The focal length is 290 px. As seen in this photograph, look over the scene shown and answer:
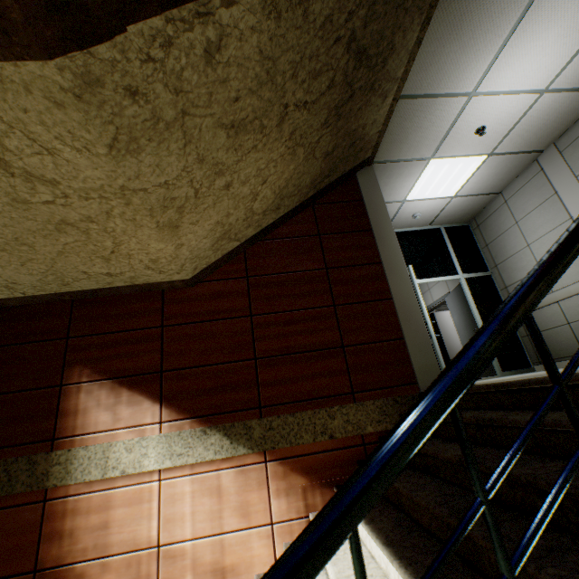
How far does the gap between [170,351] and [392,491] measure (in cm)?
245

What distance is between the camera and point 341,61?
94.2 inches

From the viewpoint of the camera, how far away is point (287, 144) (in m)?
2.70

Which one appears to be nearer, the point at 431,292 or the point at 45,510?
the point at 45,510

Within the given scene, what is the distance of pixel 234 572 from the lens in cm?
251

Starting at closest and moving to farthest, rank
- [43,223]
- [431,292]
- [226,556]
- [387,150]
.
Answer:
[43,223]
[226,556]
[387,150]
[431,292]

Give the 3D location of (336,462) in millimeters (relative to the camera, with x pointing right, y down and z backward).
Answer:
(461, 1716, -2867)

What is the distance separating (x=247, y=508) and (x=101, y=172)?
3.00 metres

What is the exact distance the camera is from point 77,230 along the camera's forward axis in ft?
7.36

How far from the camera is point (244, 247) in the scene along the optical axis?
11.9 feet

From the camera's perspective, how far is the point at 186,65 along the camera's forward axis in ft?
5.27

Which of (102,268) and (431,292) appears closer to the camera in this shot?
(102,268)

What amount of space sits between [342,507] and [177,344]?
9.85 feet

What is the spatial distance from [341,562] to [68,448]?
265 centimetres

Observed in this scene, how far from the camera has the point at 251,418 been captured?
9.76ft

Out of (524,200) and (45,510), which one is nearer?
(45,510)

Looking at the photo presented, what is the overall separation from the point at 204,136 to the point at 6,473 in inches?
136

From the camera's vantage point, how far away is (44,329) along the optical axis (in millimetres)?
3195

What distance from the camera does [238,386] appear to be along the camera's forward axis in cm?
308

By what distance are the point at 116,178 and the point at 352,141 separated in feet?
8.92

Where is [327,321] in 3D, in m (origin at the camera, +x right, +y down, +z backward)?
(0.45, 0.38, -3.42)

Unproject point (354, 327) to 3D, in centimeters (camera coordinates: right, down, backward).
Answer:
(76, 44, -341)

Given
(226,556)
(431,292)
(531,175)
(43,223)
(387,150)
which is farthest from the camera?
(431,292)
